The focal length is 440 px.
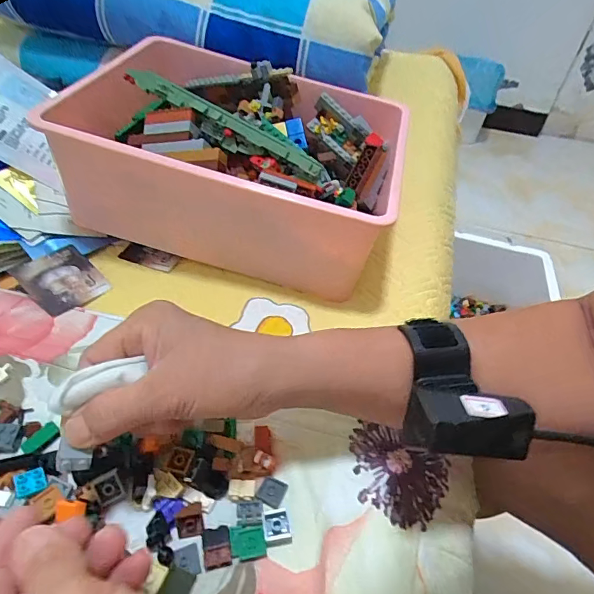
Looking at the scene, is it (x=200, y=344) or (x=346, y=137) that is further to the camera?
(x=346, y=137)

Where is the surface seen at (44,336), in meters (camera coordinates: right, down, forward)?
(-0.204, 0.032, 0.357)

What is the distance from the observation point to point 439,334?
0.27 m

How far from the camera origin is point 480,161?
1741 millimetres

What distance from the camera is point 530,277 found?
1083mm

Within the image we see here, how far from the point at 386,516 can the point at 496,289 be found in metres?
0.93

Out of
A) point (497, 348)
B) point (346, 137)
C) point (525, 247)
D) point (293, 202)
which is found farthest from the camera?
point (525, 247)

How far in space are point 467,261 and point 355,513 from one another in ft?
2.97

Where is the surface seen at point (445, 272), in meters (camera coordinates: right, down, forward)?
(0.162, -0.027, 0.482)

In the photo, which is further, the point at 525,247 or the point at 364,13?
the point at 525,247

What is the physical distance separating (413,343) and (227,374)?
4.43 inches

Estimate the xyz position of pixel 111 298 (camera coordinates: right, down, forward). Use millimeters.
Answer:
(-168, 1, 401)

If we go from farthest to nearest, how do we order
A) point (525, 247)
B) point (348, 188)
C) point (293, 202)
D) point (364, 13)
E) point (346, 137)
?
point (525, 247)
point (364, 13)
point (346, 137)
point (348, 188)
point (293, 202)

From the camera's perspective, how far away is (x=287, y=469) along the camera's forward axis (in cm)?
29.2

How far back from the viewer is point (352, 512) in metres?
0.28

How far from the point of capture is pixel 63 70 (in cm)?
57.6

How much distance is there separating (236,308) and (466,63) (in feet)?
4.71

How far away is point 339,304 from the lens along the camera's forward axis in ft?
1.39

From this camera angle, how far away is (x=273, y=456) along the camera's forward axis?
11.56 inches

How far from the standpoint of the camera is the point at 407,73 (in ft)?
2.97

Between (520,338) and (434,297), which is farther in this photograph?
(434,297)

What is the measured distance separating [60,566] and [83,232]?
1.133ft

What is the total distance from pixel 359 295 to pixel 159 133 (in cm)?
23.9
